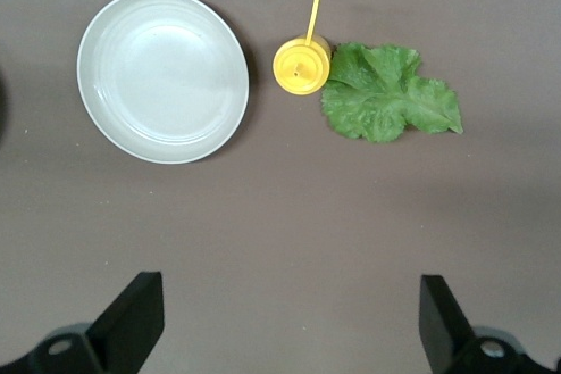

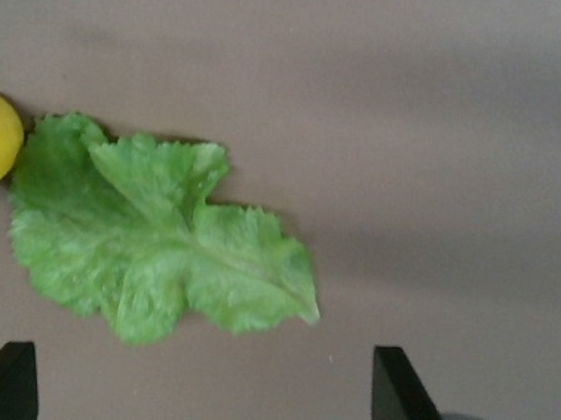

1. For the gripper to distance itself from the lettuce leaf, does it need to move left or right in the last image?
Right
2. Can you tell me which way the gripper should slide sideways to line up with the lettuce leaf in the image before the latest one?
Right
